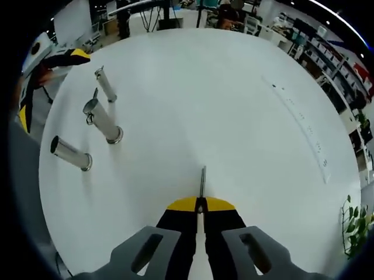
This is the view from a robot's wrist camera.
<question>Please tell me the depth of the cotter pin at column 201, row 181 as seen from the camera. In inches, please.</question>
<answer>approx. 5.0 in</answer>
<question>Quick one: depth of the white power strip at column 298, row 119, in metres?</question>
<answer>approx. 0.192 m</answer>
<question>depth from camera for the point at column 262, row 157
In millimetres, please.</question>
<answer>approx. 147 mm</answer>
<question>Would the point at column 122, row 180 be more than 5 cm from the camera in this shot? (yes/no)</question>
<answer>yes</answer>
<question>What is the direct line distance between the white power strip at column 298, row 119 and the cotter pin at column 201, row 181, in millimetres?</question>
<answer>approx. 242 mm</answer>
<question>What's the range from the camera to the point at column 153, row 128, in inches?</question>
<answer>approx. 5.9 in</answer>
